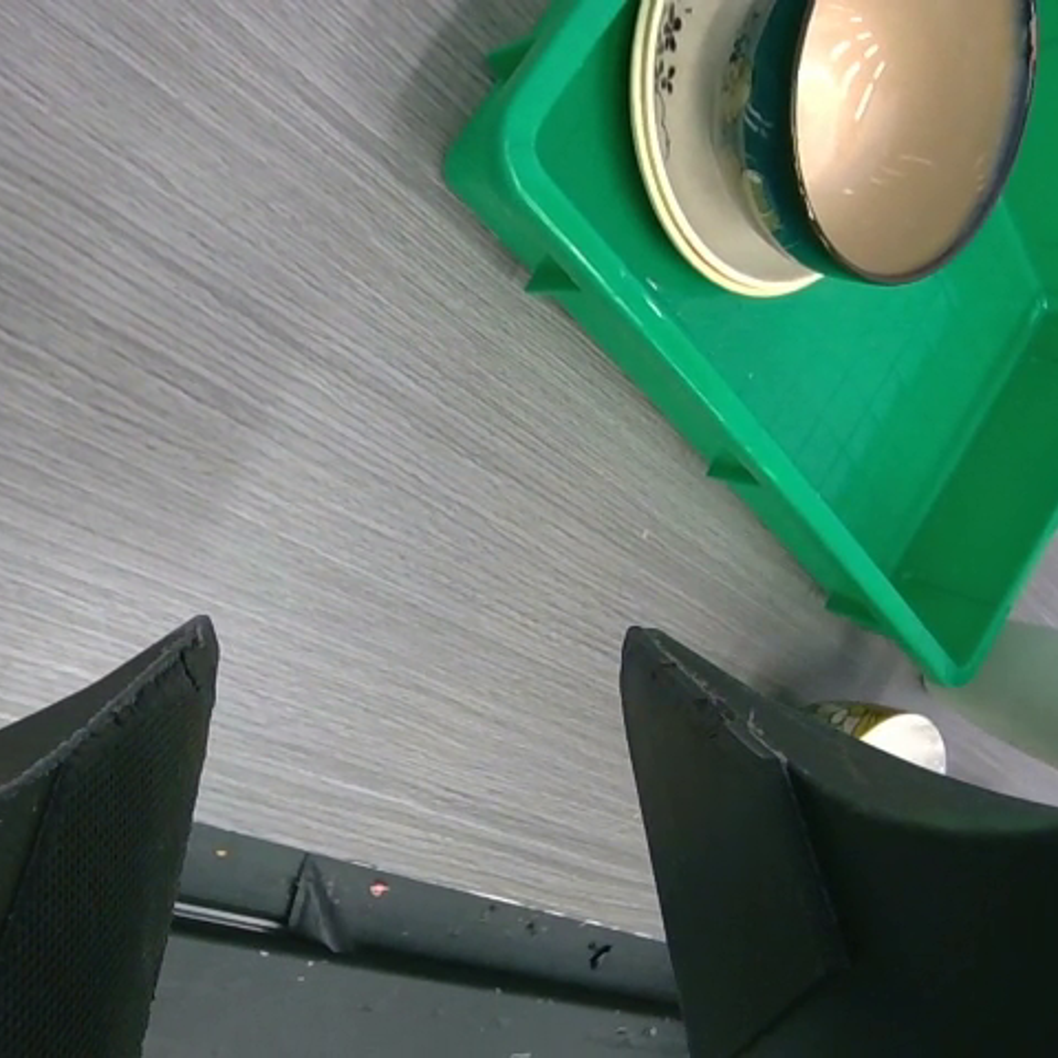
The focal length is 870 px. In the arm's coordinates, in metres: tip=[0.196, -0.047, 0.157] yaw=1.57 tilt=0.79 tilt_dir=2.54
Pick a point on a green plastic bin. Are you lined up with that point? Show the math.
Green plastic bin: pixel (913, 430)
Where the gripper would land, going straight down: (198, 489)
Gap right in the image ≈ 0.374 m
Gap up in the image ≈ -0.005 m (measured parallel to the ground, though from here the point appears above the landing spot)
Image right, in the arm's axes = (cos(yaw), sin(yaw)) = (cos(1.57), sin(1.57)) = (0.001, 1.000)
Image up, in the arm's axes = (-sin(yaw), cos(yaw)) = (-1.000, 0.001)
Move = gap right · image right + gap up · image up = 0.374 · (0.001, 1.000) + (-0.005) · (-1.000, 0.001) = (0.005, 0.374) m
New position = tip + move = (0.196, -0.047) + (0.005, 0.374) = (0.201, 0.327) m
Length of the move = √(0.005² + 0.374²) = 0.374 m
Lined up (within 0.02 m)? 0.374 ≥ 0.02, so no
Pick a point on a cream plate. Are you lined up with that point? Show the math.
Cream plate: pixel (682, 45)
Where the gripper would land, going straight down: (198, 489)
Gap right in the image ≈ 0.167 m
Gap up in the image ≈ 0.144 m
Image right, in the arm's axes = (cos(yaw), sin(yaw)) = (cos(1.57), sin(1.57)) = (0.001, 1.000)
Image up, in the arm's axes = (-sin(yaw), cos(yaw)) = (-1.000, 0.001)
Move = gap right · image right + gap up · image up = 0.167 · (0.001, 1.000) + 0.144 · (-1.000, 0.001) = (-0.144, 0.167) m
New position = tip + move = (0.196, -0.047) + (-0.144, 0.167) = (0.052, 0.120) m
Length of the move = √((-0.144)² + 0.167²) = 0.221 m
Lined up (within 0.02 m)? 0.221 ≥ 0.02, so no
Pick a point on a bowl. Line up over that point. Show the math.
Bowl: pixel (873, 115)
Where the gripper would land, going straight down: (198, 489)
Gap right in the image ≈ 0.224 m
Gap up in the image ≈ 0.122 m
Image right, in the arm's axes = (cos(yaw), sin(yaw)) = (cos(1.57), sin(1.57)) = (0.001, 1.000)
Image up, in the arm's axes = (-sin(yaw), cos(yaw)) = (-1.000, 0.001)
Move = gap right · image right + gap up · image up = 0.224 · (0.001, 1.000) + 0.122 · (-1.000, 0.001) = (-0.122, 0.224) m
New position = tip + move = (0.196, -0.047) + (-0.122, 0.224) = (0.074, 0.177) m
Length of the move = √((-0.122)² + 0.224²) = 0.255 m
Lined up to begin with (within 0.02 m)? 0.255 ≥ 0.02, so no
